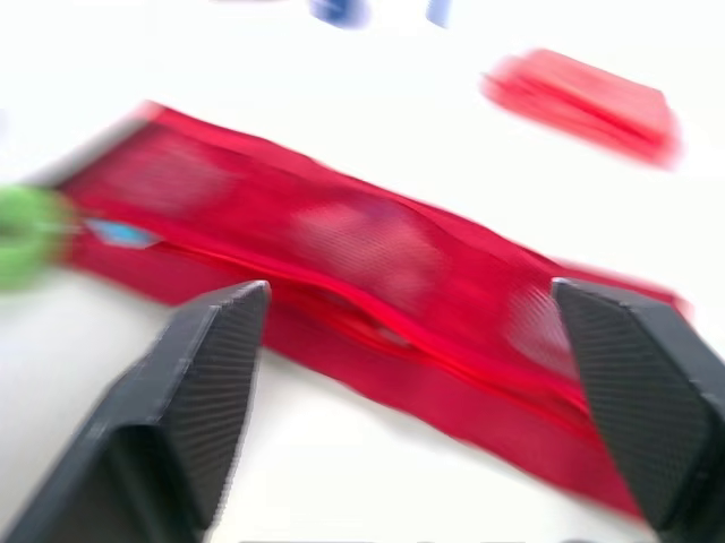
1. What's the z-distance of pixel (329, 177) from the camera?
I'd say 35.9 cm.
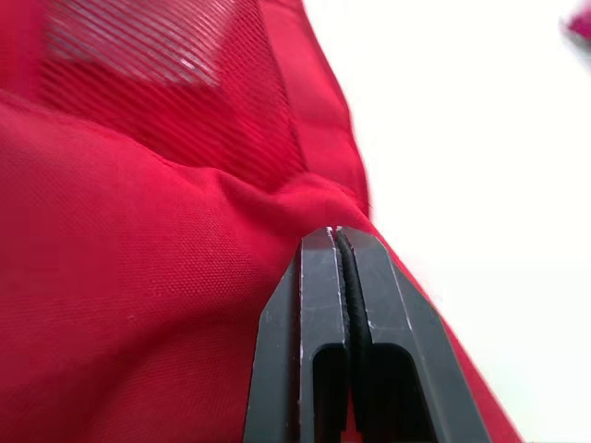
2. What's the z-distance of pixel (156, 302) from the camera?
I'd say 7.9 cm.
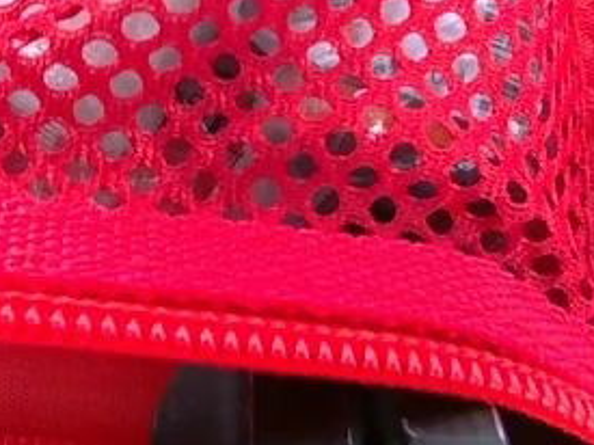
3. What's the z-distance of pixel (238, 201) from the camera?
I'd say 8.4 cm.
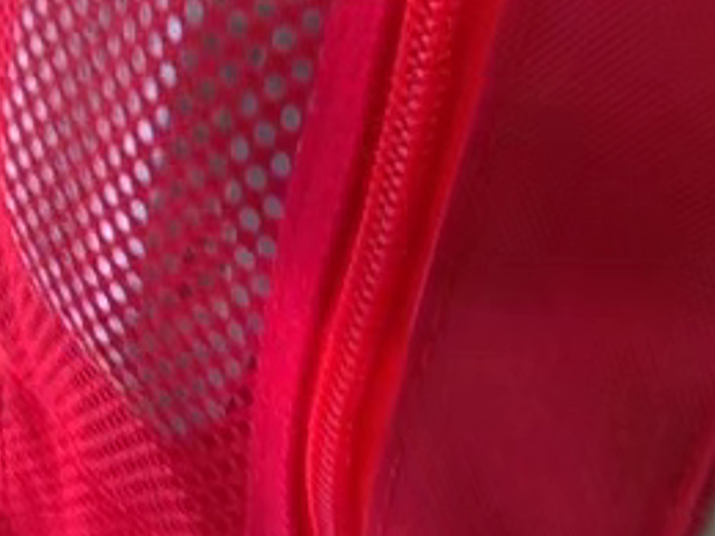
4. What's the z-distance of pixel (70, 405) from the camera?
I'd say 13.2 cm.
